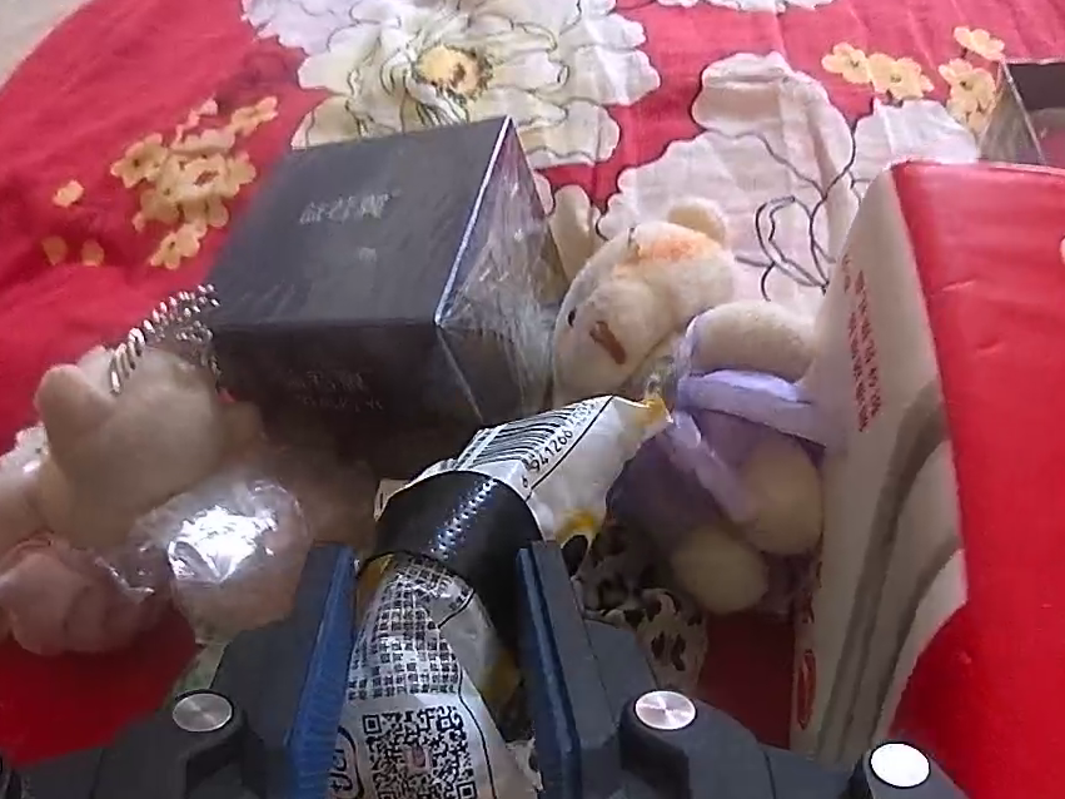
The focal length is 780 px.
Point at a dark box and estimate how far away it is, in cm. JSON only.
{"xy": [389, 283], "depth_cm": 16.8}
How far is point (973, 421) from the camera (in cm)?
9.1
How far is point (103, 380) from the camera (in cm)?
16.2
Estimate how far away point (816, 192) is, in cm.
21.7
